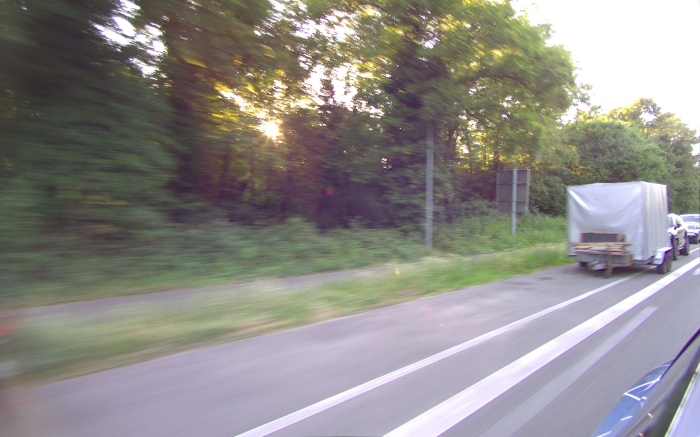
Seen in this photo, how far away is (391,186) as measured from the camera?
50.1 feet

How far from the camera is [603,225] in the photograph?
32.3 ft

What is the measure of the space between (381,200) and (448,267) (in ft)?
24.7

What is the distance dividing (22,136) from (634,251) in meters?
14.5

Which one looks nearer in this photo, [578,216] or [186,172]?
[578,216]

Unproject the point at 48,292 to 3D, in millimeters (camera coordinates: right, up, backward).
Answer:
(-5700, -1442, -6949)

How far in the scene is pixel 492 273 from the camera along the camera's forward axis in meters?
9.31

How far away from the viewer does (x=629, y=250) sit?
9.33m

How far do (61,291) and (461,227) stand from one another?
15.8 metres

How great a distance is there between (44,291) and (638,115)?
67.7 meters

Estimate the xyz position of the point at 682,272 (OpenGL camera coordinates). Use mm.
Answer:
(9125, -1527, -9787)

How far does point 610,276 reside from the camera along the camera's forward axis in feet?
30.0

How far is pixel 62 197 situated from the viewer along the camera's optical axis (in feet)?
30.5

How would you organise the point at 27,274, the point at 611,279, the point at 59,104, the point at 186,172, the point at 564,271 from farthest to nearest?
the point at 186,172, the point at 564,271, the point at 611,279, the point at 59,104, the point at 27,274

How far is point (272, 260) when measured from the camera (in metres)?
10.8

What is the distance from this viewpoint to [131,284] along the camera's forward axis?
7.78 metres

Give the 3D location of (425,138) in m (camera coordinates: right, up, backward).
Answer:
(3.21, 2.91, -14.51)

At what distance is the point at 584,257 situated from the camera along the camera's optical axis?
388 inches

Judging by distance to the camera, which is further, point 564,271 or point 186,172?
point 186,172

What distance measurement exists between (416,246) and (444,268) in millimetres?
4995

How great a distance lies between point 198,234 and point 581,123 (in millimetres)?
43550

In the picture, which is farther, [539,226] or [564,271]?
[539,226]

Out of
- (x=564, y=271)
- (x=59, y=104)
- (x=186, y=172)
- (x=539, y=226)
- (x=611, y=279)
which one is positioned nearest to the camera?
(x=59, y=104)
